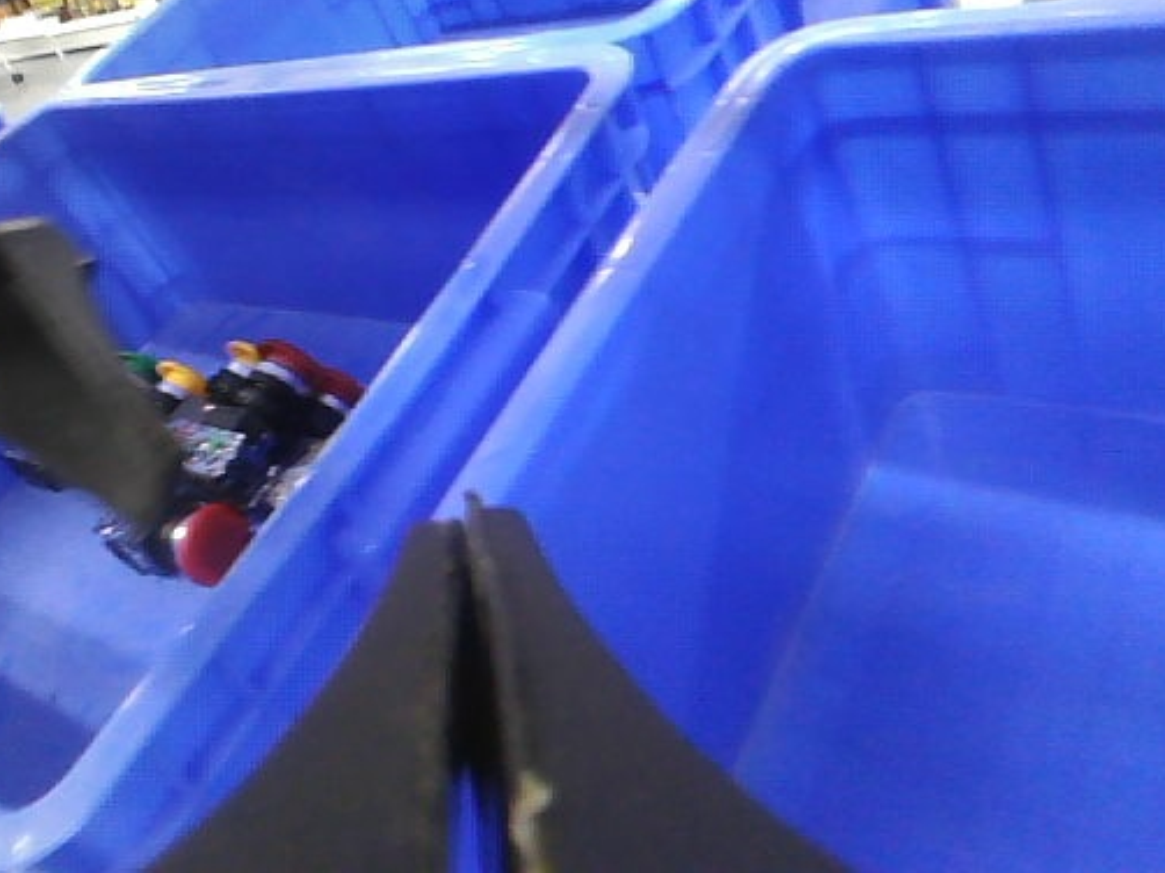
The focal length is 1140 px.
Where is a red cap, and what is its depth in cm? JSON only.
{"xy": [207, 542], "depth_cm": 53.6}
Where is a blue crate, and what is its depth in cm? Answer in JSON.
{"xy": [848, 449], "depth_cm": 42.3}
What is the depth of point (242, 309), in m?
0.715
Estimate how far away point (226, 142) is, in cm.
59.0
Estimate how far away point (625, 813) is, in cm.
6.6
